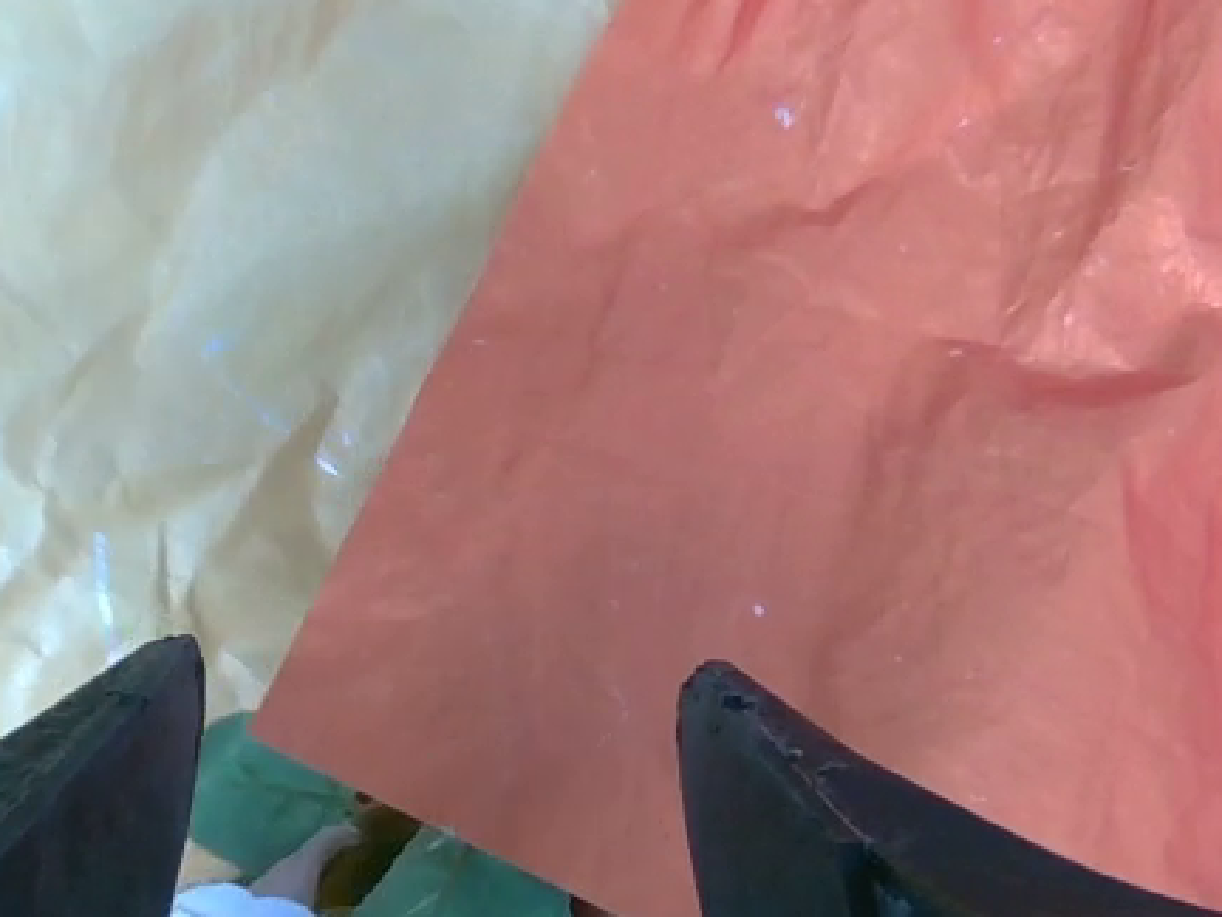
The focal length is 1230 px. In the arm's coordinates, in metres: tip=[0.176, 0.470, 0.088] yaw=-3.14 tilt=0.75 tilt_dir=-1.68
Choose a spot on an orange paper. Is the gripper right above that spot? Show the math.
Orange paper: at (1036, 389)
Spot straight below the gripper: (412, 613)
Offset right in the picture ≈ 0.097 m
Offset up in the picture ≈ 0.034 m
Picture right, in the arm's axes = (cos(yaw), sin(yaw)) = (cos(-3.14), sin(-3.14)) = (-1.000, -0.002)
Picture up, in the arm's axes = (-sin(yaw), cos(yaw)) = (0.002, -1.000)
Move = offset right · picture right + offset up · picture up = 0.097 · (-1.000, -0.002) + 0.034 · (0.002, -1.000) = (-0.097, -0.034) m
Goal = tip + move = (0.176, 0.470) + (-0.097, -0.034) = (0.079, 0.436) m
Distance to move = √((-0.097)² + (-0.034)²) = 0.103 m
Lined up (within 0.02 m)? 0.103 ≥ 0.02, so no
